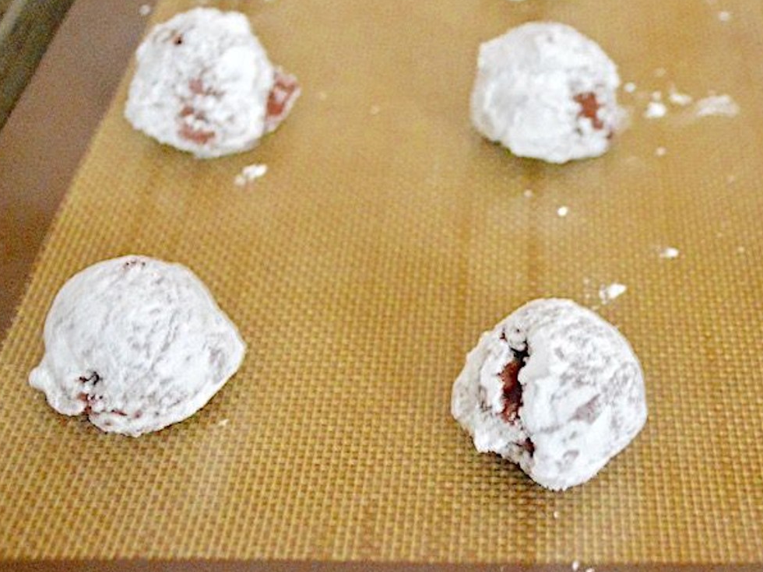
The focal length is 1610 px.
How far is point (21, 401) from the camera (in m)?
0.33
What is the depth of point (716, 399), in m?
0.33
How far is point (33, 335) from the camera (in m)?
0.34
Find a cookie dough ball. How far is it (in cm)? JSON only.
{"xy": [135, 345], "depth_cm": 31.8}
